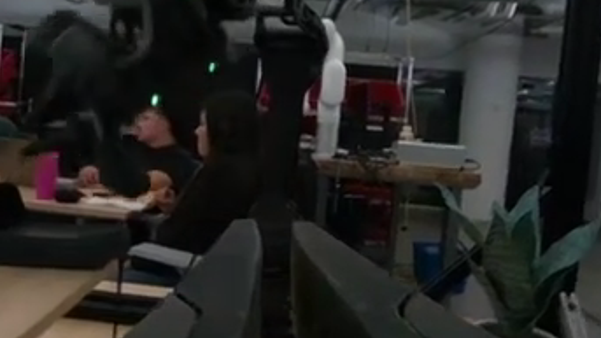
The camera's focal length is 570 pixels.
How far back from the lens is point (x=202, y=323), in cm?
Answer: About 6.6 centimetres.
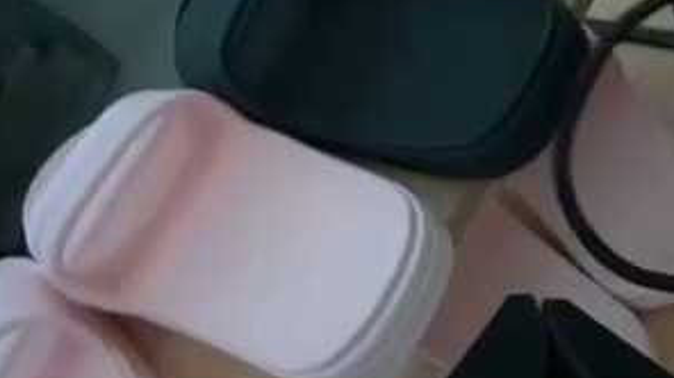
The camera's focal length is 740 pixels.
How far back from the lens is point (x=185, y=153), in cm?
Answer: About 31.6 centimetres.
